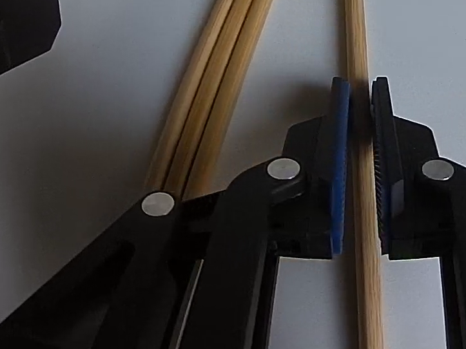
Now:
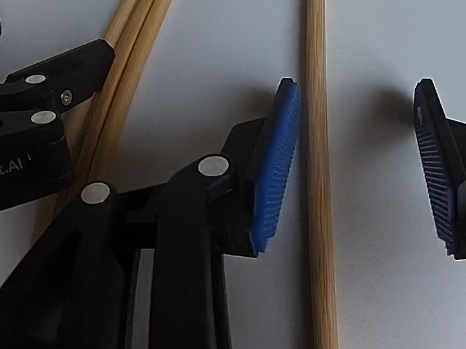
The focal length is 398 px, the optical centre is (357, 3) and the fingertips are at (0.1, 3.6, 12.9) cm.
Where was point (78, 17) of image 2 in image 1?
[119, 9]
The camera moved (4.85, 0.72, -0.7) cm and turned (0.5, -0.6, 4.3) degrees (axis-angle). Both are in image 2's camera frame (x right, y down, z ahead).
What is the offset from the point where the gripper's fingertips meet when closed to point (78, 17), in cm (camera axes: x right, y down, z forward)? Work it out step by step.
Match in image 1: (119, 9)
Lens distortion: too large to triangulate
Estimated depth ≈ 15.5 cm
Right of the camera ≈ -13.3 cm
Down from the camera ≈ 0.7 cm
Offset = (right, down, depth) - fingertips = (-13.3, 0.7, 15.5) - (0.1, 3.6, 12.9) = (-13.4, -2.9, 2.6) cm
Between the fingers? no
